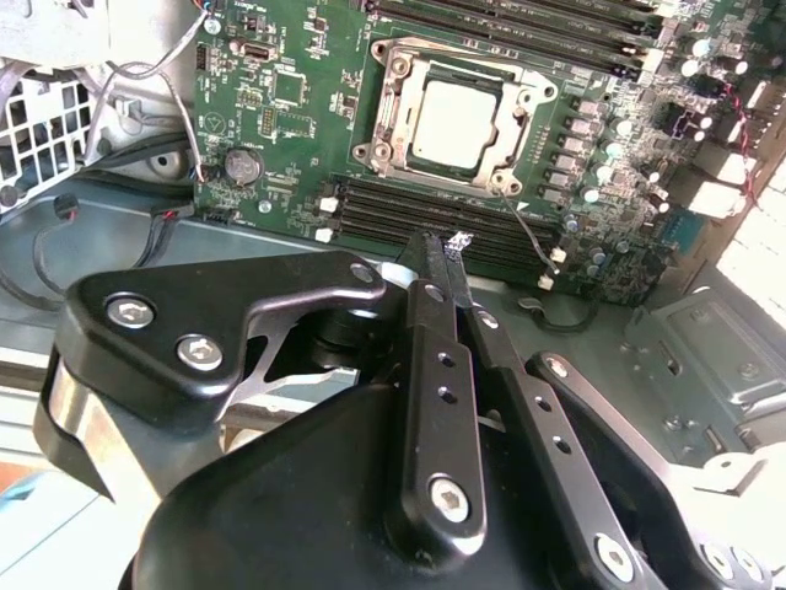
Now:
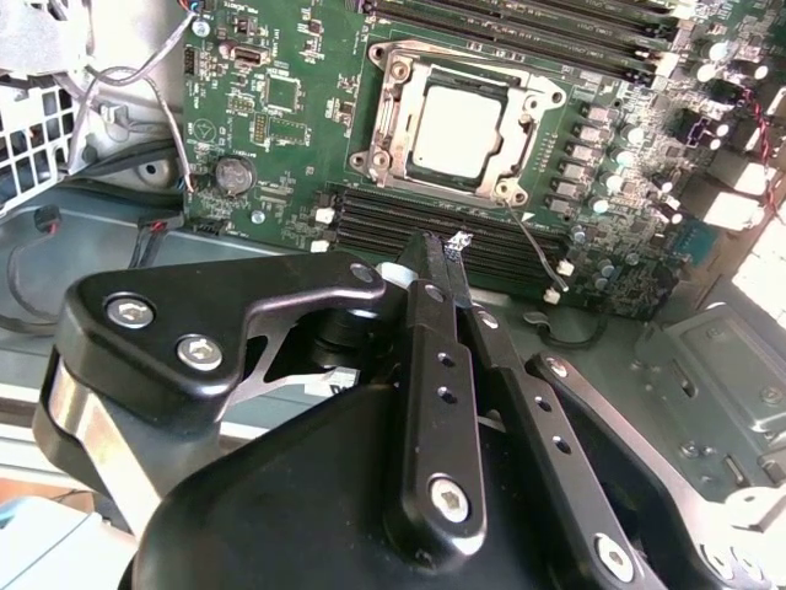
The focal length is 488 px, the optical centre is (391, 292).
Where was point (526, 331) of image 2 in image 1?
[521, 315]
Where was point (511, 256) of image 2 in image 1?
[507, 244]
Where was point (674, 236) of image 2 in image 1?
[662, 225]
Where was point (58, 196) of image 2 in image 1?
[74, 186]
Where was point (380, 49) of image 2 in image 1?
[381, 46]
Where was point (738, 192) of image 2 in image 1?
[721, 181]
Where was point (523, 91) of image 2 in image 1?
[517, 86]
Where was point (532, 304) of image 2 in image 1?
[527, 290]
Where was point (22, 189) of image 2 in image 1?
[43, 179]
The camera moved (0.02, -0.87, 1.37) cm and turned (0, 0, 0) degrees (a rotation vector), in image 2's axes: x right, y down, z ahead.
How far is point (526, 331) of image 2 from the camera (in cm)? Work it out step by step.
Match in image 1: (521, 315)
Lens distortion: small
Corrected for the turn = (521, 315) rotated by (0, 0, 0) degrees = (521, 315)
Parallax in y = 315 − 331 = -16 px
Pixels from centre = 315 − 292 = 23 px
Depth = (focal length × move down − pixels from centre × move ahead) / parallax = (488 × (-0.87) − 23 × 1.37) / (-16) = (-424.56 − 31.51) / (-16) = -456.07 / (-16) = 28.5 cm
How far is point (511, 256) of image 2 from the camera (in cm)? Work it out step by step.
Match in image 1: (507, 244)
Lens distortion: small
Corrected for the turn = (507, 244) rotated by (0, 0, 0) degrees = (507, 244)
Parallax in y = 244 − 256 = -12 px
Pixels from centre = 244 − 292 = -48 px
Depth = (focal length × move down − pixels from centre × move ahead) / parallax = (488 × (-0.87) − (-48) × 1.37) / (-12) = (-424.56 − (-65.76)) / (-12) = -358.8 / (-12) = 29.9 cm
